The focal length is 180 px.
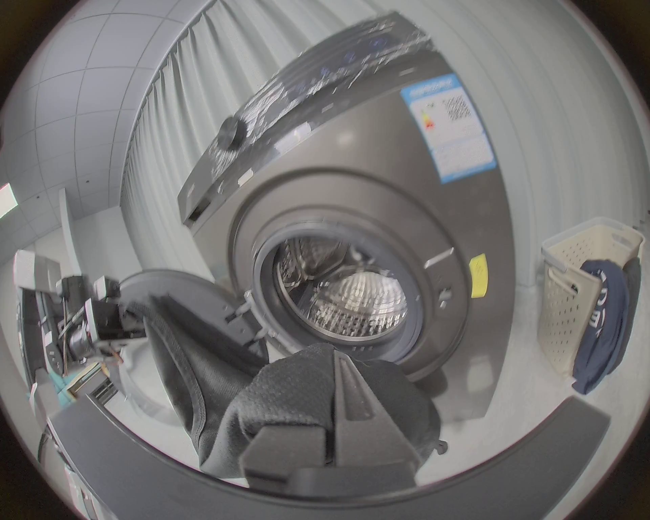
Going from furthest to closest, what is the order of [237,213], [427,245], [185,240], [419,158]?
1. [185,240]
2. [237,213]
3. [427,245]
4. [419,158]

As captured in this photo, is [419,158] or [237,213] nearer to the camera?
[419,158]

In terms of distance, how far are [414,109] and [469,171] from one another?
0.085 meters

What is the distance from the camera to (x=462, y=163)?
13.6 centimetres

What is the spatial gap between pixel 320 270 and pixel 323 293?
0.325 ft

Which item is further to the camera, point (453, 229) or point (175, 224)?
point (175, 224)

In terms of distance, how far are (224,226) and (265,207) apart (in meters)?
0.110

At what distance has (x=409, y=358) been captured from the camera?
269mm

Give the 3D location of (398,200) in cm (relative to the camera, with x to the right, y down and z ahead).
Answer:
(8.4, -6.7, 18.5)

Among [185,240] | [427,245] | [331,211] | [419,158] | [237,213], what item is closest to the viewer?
[419,158]

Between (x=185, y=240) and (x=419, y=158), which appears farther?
(x=185, y=240)

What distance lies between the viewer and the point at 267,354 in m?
0.402

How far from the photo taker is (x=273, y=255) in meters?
0.343

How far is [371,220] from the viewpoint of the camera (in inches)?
8.34

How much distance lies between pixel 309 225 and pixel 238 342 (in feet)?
1.020

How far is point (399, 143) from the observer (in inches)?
6.10

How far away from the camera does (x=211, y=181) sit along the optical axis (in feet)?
0.883

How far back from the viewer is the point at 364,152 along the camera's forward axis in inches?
6.81

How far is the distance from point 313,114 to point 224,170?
0.170 meters

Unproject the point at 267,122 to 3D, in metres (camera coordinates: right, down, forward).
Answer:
(-0.076, -0.183, 0.190)

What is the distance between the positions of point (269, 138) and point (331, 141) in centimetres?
8.9

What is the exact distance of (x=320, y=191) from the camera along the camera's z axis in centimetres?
22.1

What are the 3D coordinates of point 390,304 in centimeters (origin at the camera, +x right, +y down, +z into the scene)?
(21.4, 14.3, 54.3)
